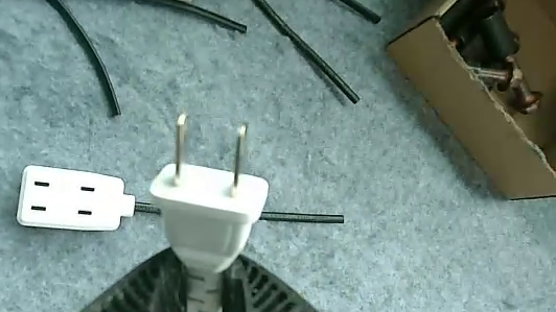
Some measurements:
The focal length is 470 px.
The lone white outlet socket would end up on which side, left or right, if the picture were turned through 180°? right
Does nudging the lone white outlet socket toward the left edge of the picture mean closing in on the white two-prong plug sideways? no
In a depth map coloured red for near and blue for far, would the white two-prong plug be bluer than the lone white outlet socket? no
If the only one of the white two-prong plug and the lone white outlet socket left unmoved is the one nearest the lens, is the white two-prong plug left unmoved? yes
